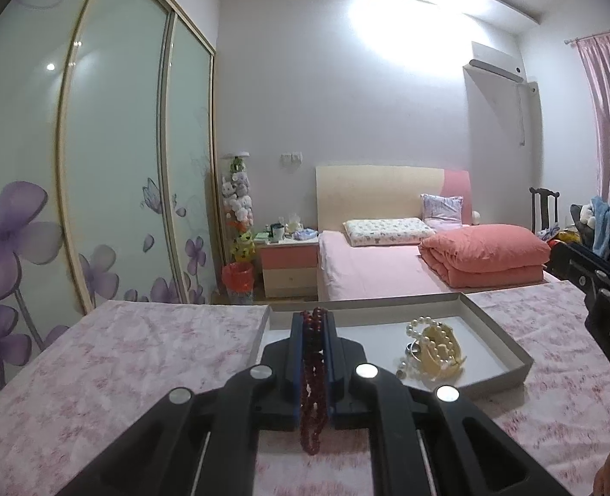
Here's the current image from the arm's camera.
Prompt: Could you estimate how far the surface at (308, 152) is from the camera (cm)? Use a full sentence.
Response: The surface at (308, 152) sits 214.3 centimeters from the camera.

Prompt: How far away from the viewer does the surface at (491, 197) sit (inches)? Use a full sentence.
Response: The surface at (491, 197) lies at roughly 86.0 inches from the camera.

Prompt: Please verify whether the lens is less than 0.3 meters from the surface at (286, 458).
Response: yes

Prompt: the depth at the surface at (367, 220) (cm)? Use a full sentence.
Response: The depth of the surface at (367, 220) is 216.3 centimeters.

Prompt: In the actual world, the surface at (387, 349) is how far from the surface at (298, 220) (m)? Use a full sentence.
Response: The distance separating the surface at (387, 349) and the surface at (298, 220) is roughly 1.889 meters.

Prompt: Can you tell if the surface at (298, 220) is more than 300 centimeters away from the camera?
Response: no

